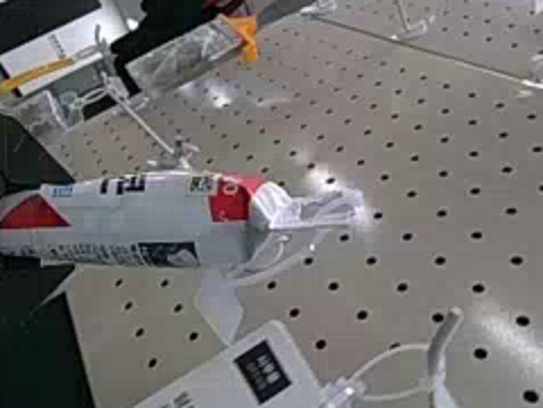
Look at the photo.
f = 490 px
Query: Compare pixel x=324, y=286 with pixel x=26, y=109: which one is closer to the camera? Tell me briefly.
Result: Looking at pixel x=324, y=286 and pixel x=26, y=109, what sits nearer the lens is pixel x=324, y=286.
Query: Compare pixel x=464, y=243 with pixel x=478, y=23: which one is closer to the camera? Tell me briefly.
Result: Looking at pixel x=464, y=243 and pixel x=478, y=23, what sits nearer the lens is pixel x=464, y=243.
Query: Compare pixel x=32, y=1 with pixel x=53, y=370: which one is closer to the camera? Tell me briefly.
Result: Looking at pixel x=32, y=1 and pixel x=53, y=370, what sits nearer the lens is pixel x=53, y=370.
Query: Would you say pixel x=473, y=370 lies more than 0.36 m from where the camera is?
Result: No.
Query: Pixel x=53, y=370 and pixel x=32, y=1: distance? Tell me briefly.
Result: The actual distance between pixel x=53, y=370 and pixel x=32, y=1 is close to 6.628 m.
